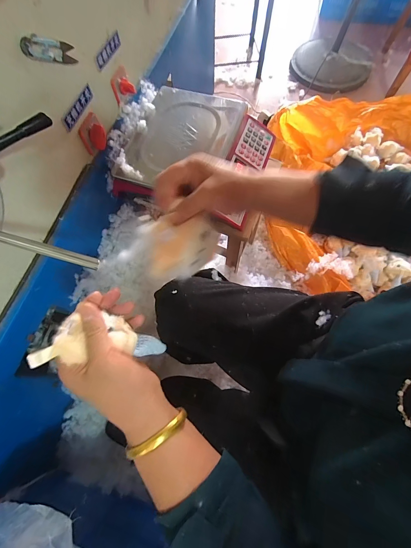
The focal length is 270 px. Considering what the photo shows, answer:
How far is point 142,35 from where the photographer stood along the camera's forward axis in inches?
25.38

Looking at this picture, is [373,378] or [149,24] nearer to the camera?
[373,378]

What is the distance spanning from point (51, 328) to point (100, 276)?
16.8cm

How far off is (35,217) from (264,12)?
1.484 meters

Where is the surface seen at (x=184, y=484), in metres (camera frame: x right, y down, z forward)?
(-0.018, 0.177, 0.228)

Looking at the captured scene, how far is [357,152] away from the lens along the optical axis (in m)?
1.218

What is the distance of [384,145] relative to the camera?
3.958ft

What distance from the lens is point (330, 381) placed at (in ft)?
0.725

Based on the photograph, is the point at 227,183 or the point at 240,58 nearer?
the point at 227,183

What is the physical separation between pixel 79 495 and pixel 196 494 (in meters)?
0.636

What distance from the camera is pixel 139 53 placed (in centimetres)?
64.9

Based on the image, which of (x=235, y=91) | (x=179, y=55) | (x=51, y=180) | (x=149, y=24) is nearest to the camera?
(x=51, y=180)

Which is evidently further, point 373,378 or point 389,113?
point 389,113

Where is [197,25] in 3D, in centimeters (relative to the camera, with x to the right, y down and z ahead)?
(-3.2, -100.3, 109.5)

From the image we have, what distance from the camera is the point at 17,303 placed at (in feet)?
1.583

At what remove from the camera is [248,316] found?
1.436 ft

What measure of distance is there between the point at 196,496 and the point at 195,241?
0.782 ft

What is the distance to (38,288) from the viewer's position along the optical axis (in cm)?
55.1

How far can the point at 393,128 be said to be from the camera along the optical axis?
1.308 m

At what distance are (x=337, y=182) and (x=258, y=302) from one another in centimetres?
21.6

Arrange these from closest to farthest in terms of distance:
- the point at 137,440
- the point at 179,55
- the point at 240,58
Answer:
1. the point at 137,440
2. the point at 179,55
3. the point at 240,58

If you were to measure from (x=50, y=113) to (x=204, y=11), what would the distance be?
97.1cm

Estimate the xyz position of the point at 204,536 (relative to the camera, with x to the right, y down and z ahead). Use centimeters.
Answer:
(-0.1, 20.6, 21.3)
